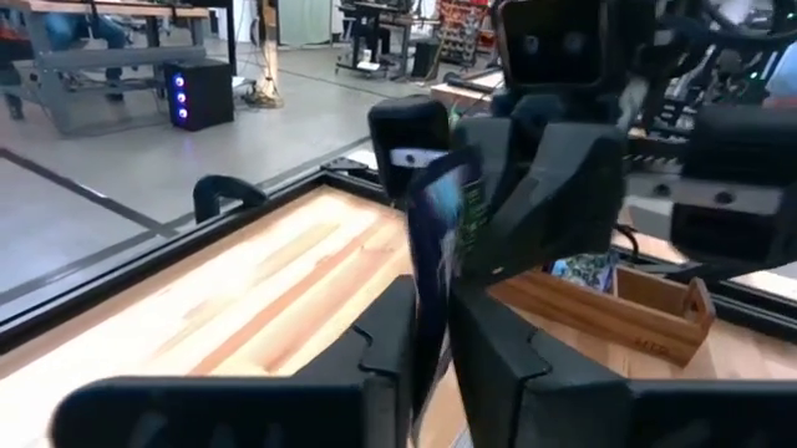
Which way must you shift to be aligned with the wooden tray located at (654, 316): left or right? Right.
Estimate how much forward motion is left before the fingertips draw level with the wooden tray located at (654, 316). About 24.5 centimeters.
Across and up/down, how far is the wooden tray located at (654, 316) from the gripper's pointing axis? Right: 23.9 centimeters, down: 16.2 centimeters.
